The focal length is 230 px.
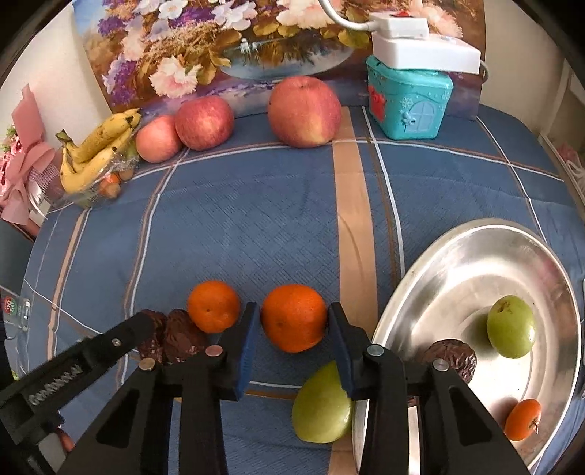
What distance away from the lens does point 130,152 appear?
24.4 cm

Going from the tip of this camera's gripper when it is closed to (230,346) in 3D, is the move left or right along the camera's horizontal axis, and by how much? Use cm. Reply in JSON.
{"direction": "left", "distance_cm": 2.6}

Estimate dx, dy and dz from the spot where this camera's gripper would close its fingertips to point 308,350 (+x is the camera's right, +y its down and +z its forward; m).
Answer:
(0.009, 0.028, 0.006)

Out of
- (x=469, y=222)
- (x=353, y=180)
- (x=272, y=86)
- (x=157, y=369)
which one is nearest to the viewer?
(x=157, y=369)

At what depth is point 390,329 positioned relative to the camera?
0.344ft

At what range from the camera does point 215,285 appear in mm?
141

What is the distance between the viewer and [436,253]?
0.115 metres

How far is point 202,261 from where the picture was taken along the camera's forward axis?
0.176 metres

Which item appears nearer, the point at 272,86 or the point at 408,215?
the point at 408,215

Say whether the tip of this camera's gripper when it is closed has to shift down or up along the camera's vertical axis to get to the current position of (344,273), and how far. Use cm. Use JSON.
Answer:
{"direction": "up", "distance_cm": 2.1}

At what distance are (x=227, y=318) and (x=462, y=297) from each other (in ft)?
0.547

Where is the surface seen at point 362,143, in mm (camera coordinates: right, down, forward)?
(73, -111, 204)

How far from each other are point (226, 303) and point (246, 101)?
264 millimetres

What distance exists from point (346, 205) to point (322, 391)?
5.18 inches

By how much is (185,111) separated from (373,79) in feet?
0.709

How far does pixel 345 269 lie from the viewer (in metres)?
0.150

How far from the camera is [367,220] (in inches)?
6.28

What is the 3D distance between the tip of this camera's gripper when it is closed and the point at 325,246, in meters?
0.054

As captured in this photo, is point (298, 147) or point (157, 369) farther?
point (298, 147)

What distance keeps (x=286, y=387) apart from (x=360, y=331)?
72 millimetres

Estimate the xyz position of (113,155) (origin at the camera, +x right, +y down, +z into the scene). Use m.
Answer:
(-0.248, -0.132, 0.217)

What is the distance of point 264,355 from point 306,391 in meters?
0.044

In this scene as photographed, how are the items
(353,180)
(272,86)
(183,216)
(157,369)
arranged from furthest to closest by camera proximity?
(272,86), (183,216), (353,180), (157,369)

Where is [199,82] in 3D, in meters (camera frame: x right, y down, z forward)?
(-0.126, -0.231, 0.222)

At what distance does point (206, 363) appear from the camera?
0.225ft

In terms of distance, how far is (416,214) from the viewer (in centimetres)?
15.5
